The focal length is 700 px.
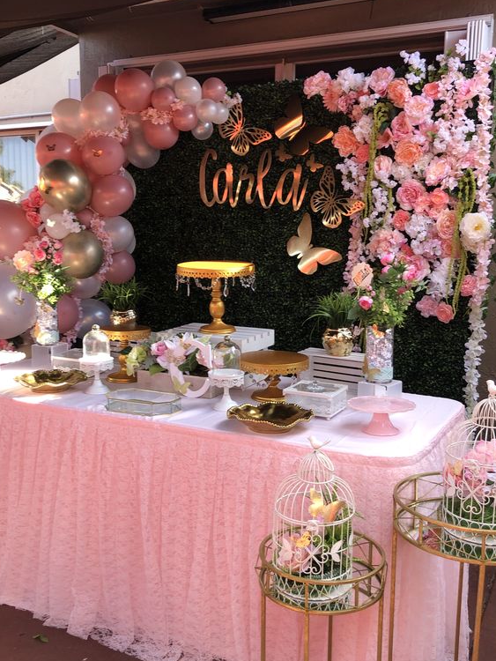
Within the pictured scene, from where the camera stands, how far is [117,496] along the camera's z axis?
8.22 ft

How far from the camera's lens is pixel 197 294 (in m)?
4.43

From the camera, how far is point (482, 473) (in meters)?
1.78

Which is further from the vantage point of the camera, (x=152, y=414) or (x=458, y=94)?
(x=458, y=94)

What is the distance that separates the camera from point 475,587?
3.07m

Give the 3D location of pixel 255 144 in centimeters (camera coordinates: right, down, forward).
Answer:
(4, -108, 408)

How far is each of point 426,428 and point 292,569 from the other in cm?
80

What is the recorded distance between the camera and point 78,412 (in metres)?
2.59

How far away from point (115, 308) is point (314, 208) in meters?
1.25

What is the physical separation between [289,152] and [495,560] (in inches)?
110

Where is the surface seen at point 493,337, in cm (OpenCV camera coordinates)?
(154, 5, 439)

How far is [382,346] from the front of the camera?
272 cm

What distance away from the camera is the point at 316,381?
2.75 metres

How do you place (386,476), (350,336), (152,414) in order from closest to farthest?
(386,476) → (152,414) → (350,336)

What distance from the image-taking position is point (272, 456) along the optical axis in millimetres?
2226

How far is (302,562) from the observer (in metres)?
1.80

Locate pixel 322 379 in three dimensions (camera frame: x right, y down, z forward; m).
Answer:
(0.32, 0.21, 3.01)

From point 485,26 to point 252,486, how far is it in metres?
3.32

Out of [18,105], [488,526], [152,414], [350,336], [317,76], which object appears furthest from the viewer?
[18,105]

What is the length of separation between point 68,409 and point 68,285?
76cm

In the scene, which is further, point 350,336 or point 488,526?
point 350,336

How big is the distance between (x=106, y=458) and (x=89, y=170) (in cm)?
201

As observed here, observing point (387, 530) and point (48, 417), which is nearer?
point (387, 530)
